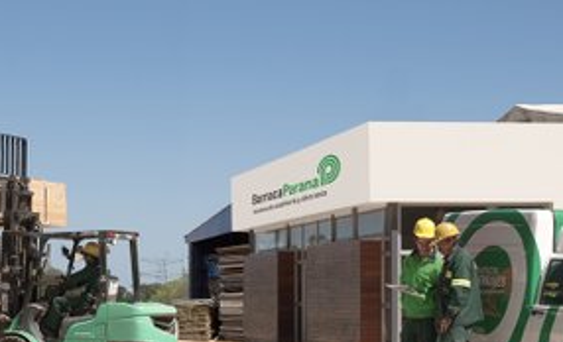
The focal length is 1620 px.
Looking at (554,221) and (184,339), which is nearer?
(554,221)

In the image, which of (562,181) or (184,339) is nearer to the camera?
(562,181)

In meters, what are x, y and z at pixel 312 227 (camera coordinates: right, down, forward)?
(0.78, 1.43, 41.38)

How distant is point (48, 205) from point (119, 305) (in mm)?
3314

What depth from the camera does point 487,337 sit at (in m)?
18.5

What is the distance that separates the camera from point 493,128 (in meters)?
33.9

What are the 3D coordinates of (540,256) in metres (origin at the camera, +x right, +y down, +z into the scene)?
(2.84, 0.94, 17.94)

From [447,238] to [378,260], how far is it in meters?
16.8

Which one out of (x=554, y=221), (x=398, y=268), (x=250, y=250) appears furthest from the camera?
(x=250, y=250)

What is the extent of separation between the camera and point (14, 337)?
22.8 meters

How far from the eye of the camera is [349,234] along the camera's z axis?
123ft

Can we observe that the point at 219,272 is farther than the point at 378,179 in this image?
Yes

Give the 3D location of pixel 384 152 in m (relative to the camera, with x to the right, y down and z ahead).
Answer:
(2.14, -0.38, 33.96)

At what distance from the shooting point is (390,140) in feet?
112

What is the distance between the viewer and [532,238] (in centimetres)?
1798

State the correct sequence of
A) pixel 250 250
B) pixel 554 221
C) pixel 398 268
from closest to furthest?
pixel 554 221
pixel 398 268
pixel 250 250

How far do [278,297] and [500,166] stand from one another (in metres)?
11.2

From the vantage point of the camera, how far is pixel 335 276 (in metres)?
37.5

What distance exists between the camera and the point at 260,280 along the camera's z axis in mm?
45437

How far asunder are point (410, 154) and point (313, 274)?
684cm

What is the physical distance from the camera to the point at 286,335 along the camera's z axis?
1703 inches

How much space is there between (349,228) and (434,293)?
20.2 meters

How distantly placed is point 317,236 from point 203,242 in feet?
93.2
